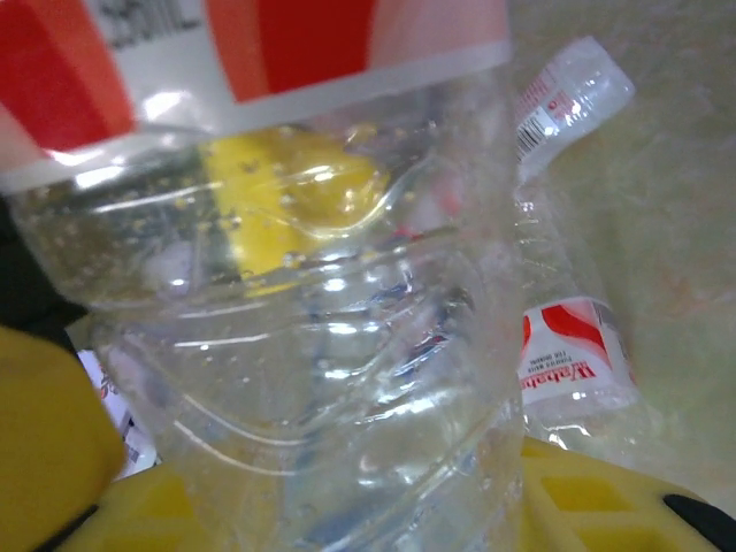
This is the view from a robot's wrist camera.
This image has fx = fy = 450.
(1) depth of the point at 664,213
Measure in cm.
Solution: 27.3 cm
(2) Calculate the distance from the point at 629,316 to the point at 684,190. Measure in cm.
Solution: 8.5 cm
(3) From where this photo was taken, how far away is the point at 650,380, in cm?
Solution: 24.9 cm
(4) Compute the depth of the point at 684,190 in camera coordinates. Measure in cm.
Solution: 27.0 cm
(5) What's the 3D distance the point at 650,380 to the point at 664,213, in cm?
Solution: 10.3 cm
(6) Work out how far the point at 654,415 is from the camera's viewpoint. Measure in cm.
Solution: 24.2 cm
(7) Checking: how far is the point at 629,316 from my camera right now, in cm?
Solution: 26.7 cm
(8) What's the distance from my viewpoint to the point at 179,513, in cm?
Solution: 6.2 cm
